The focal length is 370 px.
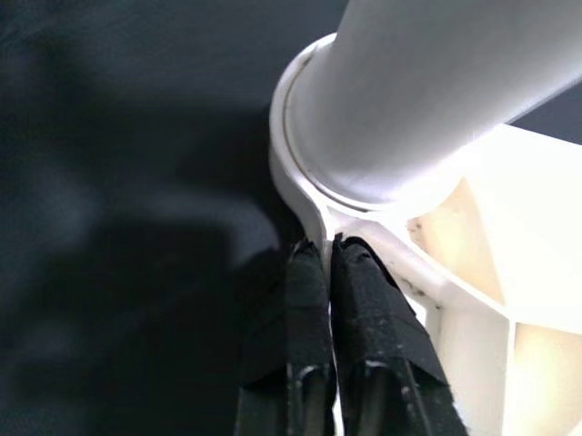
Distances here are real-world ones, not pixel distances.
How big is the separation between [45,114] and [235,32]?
6.5 cm

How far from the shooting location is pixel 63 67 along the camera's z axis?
11.3 centimetres

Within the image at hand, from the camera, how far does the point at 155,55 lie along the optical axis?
11.7 cm

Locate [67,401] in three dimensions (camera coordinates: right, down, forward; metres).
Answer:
(-0.061, 0.052, 0.100)

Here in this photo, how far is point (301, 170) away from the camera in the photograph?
10.1 centimetres

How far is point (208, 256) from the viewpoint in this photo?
0.112 metres

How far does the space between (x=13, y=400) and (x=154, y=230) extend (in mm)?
58

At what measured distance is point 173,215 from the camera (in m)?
0.111

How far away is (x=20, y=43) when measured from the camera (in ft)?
0.368

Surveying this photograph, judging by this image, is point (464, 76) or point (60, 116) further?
point (60, 116)

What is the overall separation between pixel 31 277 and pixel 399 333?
10.1 cm

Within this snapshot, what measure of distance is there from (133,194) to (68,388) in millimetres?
57

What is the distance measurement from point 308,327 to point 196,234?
0.060 meters

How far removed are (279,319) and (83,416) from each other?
0.253 ft

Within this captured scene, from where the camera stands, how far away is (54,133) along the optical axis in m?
0.110

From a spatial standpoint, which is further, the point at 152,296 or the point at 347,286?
the point at 152,296

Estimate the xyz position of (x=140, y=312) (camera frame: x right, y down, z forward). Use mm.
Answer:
(-44, 29, 108)

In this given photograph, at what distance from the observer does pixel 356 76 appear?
0.068m

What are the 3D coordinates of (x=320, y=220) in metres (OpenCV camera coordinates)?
(0.008, 0.002, 0.101)

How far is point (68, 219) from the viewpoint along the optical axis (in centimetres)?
10.7

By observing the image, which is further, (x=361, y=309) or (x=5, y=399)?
(x=5, y=399)
